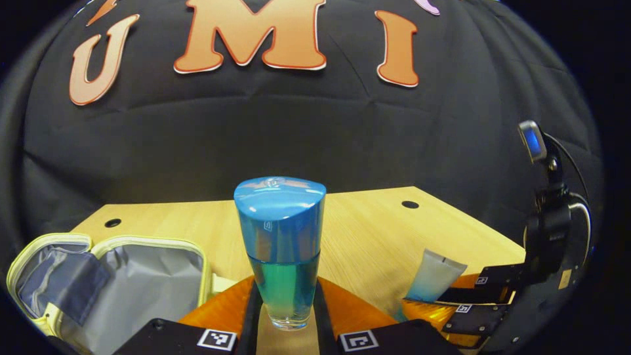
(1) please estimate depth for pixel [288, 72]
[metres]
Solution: Roughly 0.480 m from the viewpoint.
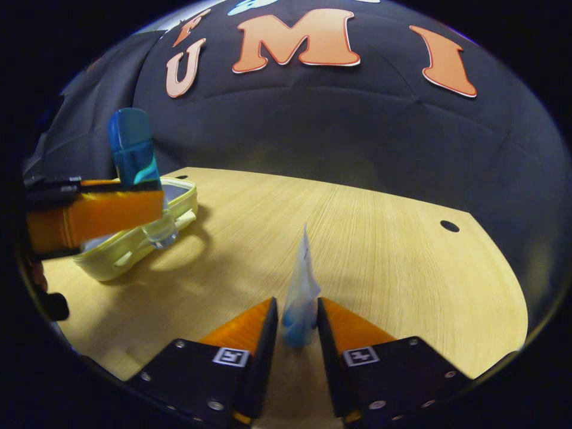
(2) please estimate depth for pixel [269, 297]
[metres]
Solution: Roughly 0.208 m from the viewpoint.
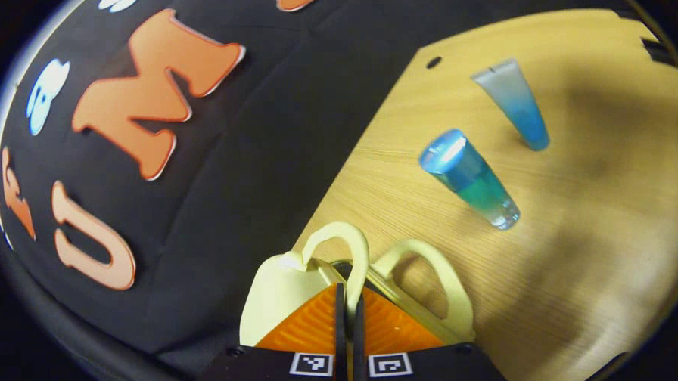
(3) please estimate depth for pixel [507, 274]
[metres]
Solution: Roughly 0.200 m from the viewpoint.
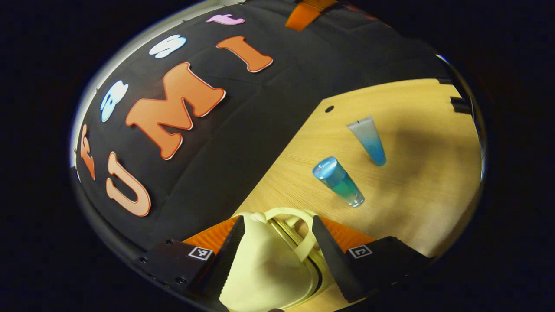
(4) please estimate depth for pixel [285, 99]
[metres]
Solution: Roughly 0.723 m from the viewpoint.
